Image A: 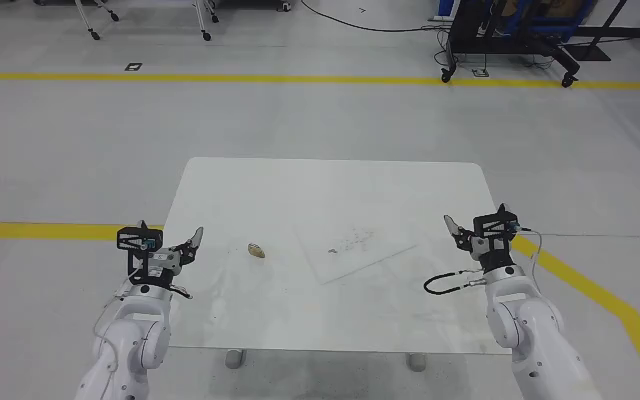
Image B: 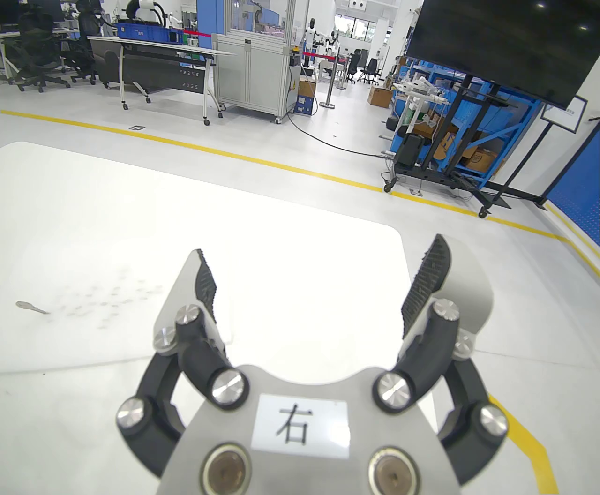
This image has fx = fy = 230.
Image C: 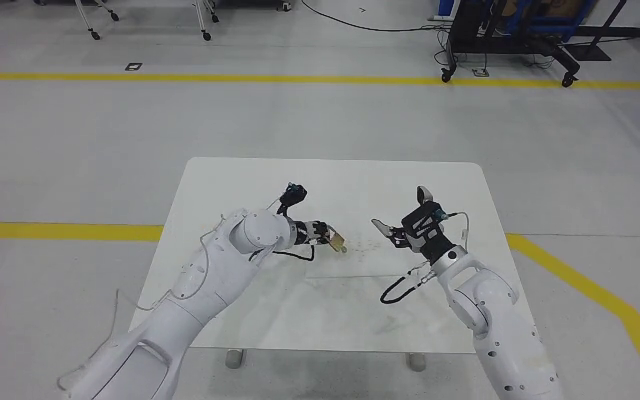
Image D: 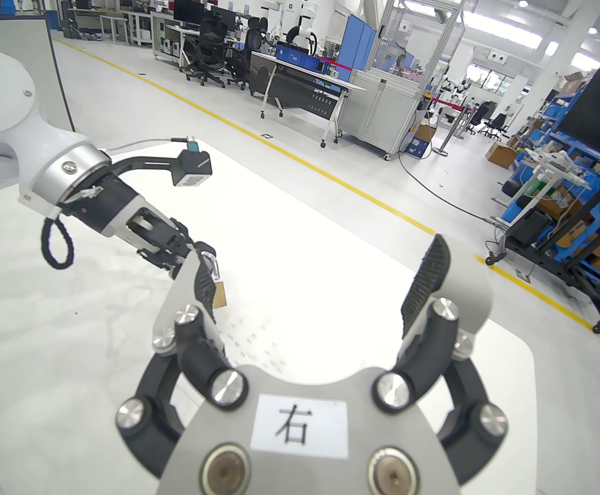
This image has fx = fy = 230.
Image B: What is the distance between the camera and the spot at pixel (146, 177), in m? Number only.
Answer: 0.472
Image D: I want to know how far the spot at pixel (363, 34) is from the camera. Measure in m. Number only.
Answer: 5.230
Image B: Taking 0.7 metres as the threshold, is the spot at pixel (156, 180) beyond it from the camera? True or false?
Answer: false
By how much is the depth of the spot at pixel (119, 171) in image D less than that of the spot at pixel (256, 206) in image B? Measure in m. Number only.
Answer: 0.245
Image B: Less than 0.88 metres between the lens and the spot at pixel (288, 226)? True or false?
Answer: true
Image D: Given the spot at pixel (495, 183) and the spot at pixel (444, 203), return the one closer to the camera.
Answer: spot at pixel (444, 203)
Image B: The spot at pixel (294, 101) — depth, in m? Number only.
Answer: 3.890
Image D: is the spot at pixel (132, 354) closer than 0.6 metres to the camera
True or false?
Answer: true
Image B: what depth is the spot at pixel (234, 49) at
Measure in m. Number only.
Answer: 2.871
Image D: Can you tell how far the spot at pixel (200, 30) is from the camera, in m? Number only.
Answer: 3.586
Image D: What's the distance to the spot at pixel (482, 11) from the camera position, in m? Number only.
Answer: 4.601
